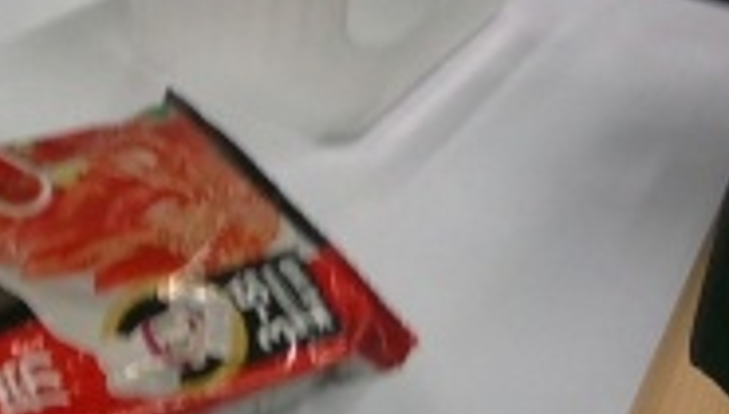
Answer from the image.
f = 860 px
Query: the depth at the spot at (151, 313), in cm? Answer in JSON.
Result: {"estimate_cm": 23.4}
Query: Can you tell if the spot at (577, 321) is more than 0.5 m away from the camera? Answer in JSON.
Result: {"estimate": false}
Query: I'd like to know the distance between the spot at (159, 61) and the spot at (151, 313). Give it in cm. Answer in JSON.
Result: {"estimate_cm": 20.3}
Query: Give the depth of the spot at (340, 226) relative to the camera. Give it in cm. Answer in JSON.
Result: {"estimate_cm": 34.2}
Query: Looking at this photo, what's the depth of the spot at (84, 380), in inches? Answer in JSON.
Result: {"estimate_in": 8.5}
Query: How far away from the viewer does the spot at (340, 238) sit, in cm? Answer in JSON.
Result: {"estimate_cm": 33.6}
